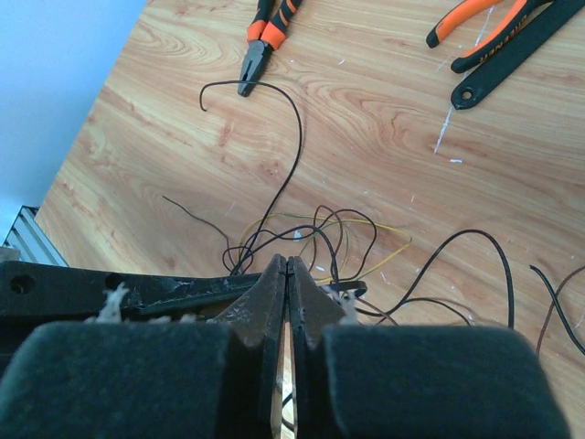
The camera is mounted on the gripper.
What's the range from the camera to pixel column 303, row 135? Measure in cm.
38.1 cm.

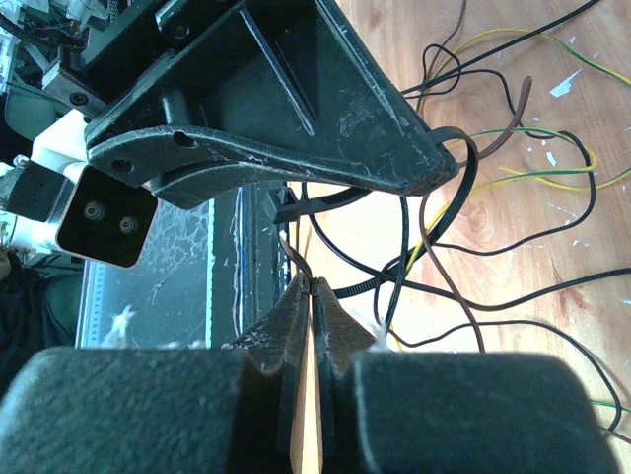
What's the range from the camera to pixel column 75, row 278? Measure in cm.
88.3 cm.

